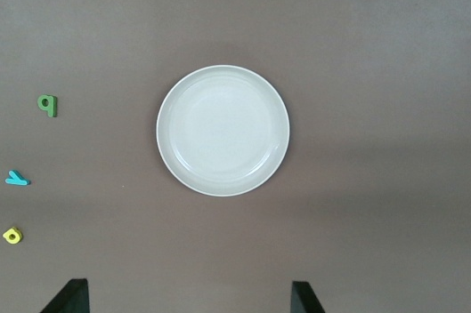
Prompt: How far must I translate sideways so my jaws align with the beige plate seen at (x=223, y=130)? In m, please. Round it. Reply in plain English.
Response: 0.03 metres to the right or so.

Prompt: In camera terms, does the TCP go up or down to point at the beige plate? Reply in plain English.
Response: Go up to aim at the beige plate.

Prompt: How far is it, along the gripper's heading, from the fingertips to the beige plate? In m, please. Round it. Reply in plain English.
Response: 0.38 metres forward.

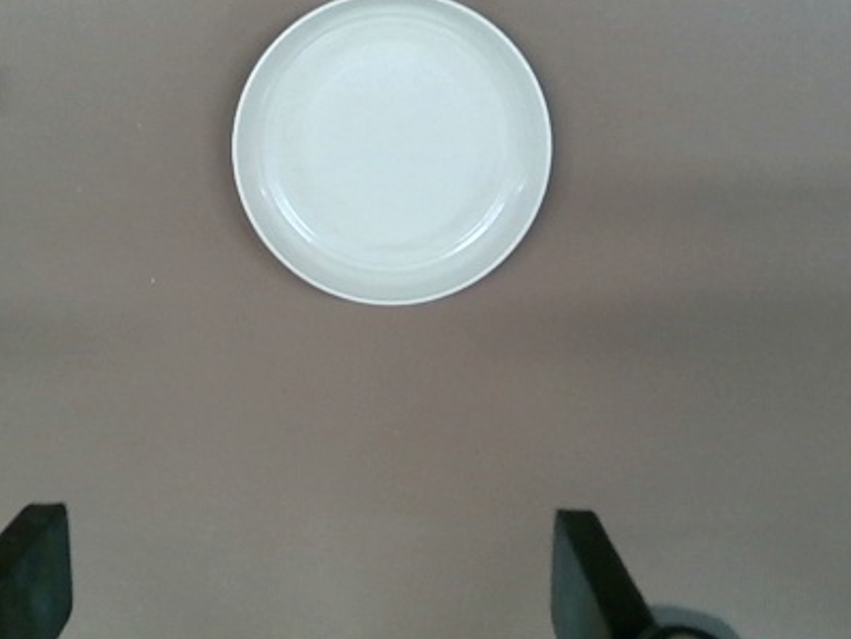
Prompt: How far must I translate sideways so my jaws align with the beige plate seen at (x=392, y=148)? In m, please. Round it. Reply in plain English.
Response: 0.03 metres to the right or so.

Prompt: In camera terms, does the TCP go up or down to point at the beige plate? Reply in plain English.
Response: Go up to aim at the beige plate.

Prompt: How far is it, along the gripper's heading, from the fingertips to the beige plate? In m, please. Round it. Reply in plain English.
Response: 0.38 metres forward.

